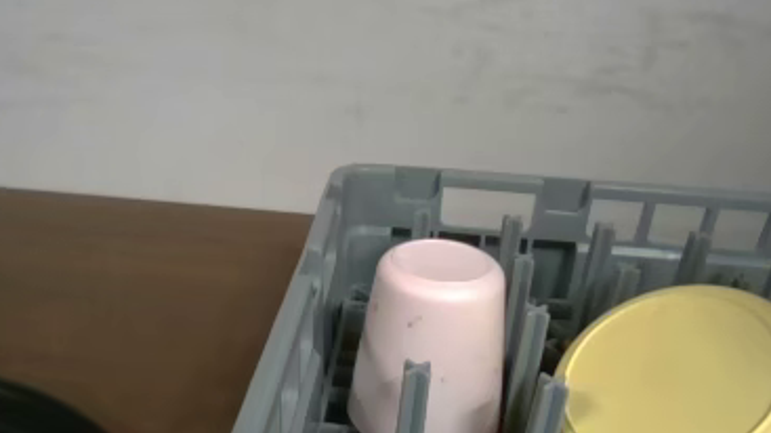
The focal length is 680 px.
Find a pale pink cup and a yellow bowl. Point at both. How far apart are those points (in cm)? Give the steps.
Pale pink cup: at (438, 293), depth ≈ 29.1 cm
Yellow bowl: at (713, 404), depth ≈ 25.2 cm
Offset in the image plane ≈ 10.5 cm
Depth offset = 29.1 - 25.2 = 3.9 cm
Straight-line distance = sqrt(offset in the image plane^2 + depth offset^2) = sqrt(10.5^2 + 3.9^2) = 11.2 cm
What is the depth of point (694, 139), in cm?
55.5
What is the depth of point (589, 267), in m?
0.46
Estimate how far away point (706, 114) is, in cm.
54.5
